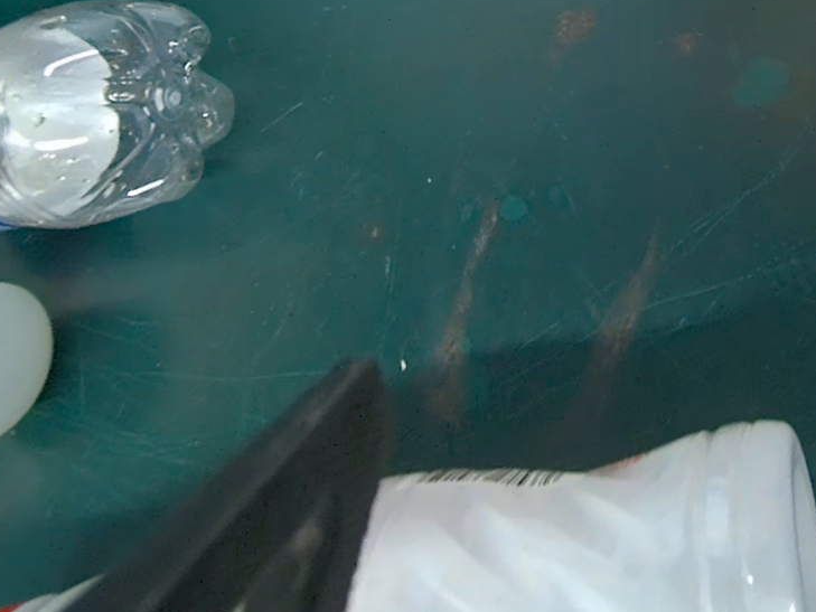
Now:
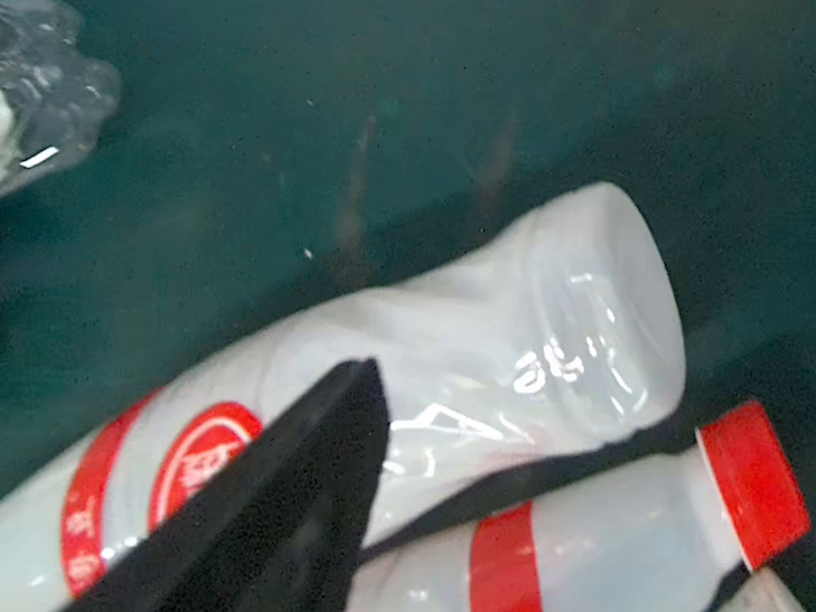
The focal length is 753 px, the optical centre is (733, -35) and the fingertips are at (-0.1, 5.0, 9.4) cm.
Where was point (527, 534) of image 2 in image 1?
out of view
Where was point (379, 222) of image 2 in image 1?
[484, 347]
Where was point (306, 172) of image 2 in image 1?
[414, 263]
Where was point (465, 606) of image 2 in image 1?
out of view
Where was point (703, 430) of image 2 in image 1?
out of view
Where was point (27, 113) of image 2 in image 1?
[139, 143]
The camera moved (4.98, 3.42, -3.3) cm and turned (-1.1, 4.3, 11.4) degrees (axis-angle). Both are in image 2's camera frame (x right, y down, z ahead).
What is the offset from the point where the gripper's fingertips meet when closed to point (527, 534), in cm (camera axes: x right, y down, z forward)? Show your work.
In image 1: out of view, so can't triangulate
Depth: about 17.8 cm
Right of the camera: about -4.9 cm
Down from the camera: about 12.7 cm
Offset = (right, down, depth) - fingertips = (-4.9, 12.7, 17.8) - (-0.1, 5.0, 9.4) = (-4.8, 7.7, 8.4) cm
Is that point where the fingertips would close? no
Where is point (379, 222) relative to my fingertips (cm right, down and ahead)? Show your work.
In image 1: (484, 347)
Lens distortion: small
Corrected for the turn = (484, 347) rotated by (1.1, -4.3, -11.4) degrees = (504, 386)
Shift in y = 386 - 222 = 164 px
Pixels from centre = 386 - (-35) = 421 px
Depth = (focal length * move down - pixels from centre * move ahead) / shift = (753 * 3.42 - 421 * (-3.3)) / 164 = (2575.26 - (-1389.3)) / 164 = 3964.56 / 164 = 24.2 cm
Right of the camera: about -11.4 cm
Down from the camera: about 7.8 cm
Offset = (right, down, depth) - fingertips = (-11.4, 7.8, 24.2) - (-0.1, 5.0, 9.4) = (-11.3, 2.8, 14.8) cm
Is that point where the fingertips would close? no
